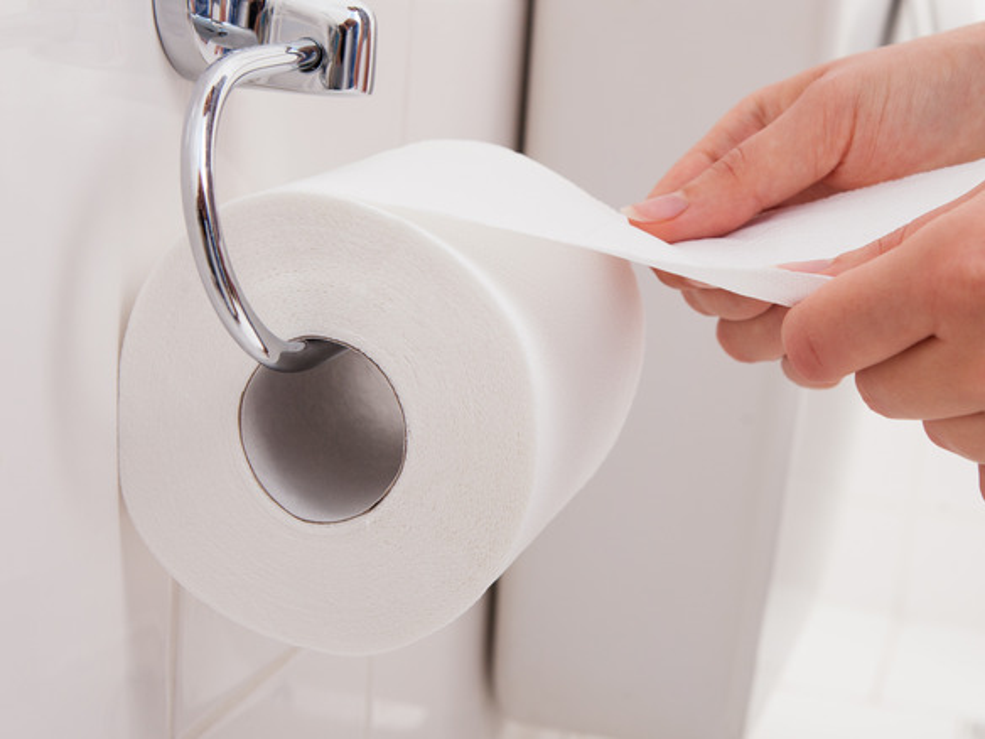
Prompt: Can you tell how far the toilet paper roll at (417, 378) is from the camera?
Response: Looks like 41.6 centimeters.

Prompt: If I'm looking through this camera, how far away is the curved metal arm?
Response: Estimated at 39.0 centimeters.

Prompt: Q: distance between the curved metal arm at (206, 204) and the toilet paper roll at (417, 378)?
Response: About 6.6 centimeters.

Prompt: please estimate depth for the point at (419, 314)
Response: The depth is 41.1 centimeters.

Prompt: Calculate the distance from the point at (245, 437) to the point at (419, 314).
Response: About 5.7 centimeters, straight-line.

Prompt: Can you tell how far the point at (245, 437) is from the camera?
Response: It's about 42.7 centimeters away.

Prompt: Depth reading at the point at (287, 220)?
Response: It's 40.9 centimeters away.

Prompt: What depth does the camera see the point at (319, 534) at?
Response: 43.0 centimeters.

